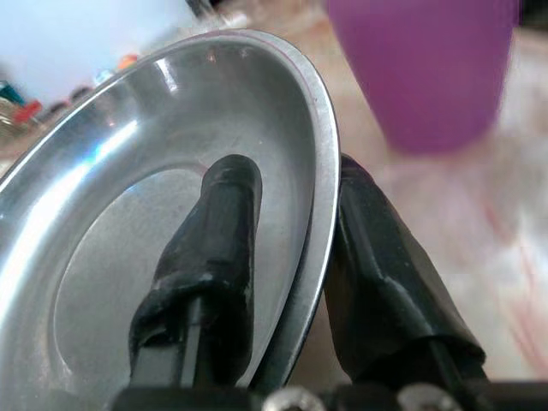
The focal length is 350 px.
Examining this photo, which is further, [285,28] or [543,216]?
[285,28]

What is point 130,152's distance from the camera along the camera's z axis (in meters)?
0.192

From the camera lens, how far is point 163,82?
0.577 feet

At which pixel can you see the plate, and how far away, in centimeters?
[128,213], 17.7 centimeters

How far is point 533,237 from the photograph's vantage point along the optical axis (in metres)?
0.107

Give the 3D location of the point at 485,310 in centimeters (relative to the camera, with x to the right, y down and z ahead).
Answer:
(6.2, 3.2, 10.1)

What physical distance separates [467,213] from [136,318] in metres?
0.114

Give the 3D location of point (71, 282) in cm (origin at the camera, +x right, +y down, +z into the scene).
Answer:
(-9.9, 3.9, 16.8)

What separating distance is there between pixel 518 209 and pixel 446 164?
34 millimetres

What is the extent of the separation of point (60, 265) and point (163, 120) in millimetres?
92

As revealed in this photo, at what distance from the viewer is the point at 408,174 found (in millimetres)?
148

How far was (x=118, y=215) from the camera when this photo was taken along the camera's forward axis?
181 millimetres

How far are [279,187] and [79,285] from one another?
0.112m

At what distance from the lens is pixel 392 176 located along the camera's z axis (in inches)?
5.96

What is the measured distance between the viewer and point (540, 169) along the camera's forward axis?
122 millimetres

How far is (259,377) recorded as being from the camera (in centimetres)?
6.0

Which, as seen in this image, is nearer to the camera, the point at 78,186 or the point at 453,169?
the point at 453,169
